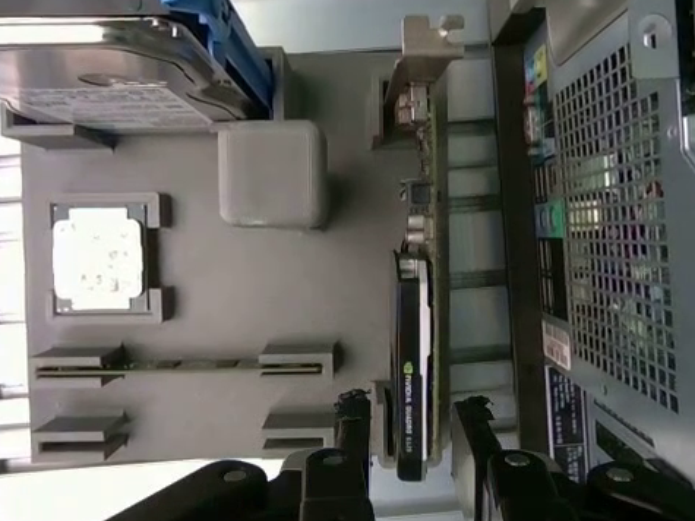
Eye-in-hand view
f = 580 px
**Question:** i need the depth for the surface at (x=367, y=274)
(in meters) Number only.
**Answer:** 0.299

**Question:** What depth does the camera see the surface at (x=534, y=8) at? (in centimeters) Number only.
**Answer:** 23.6

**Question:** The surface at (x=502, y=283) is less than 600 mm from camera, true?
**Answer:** Yes

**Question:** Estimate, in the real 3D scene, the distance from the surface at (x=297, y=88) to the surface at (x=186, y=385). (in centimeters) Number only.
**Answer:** 16.3

